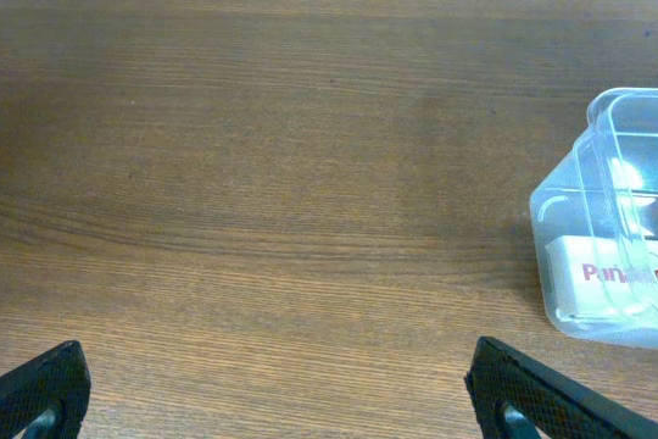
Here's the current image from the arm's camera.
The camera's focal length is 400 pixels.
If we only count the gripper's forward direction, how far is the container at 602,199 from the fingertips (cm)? 13.3 centimeters more.
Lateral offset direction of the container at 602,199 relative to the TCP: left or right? Confirmed: right.
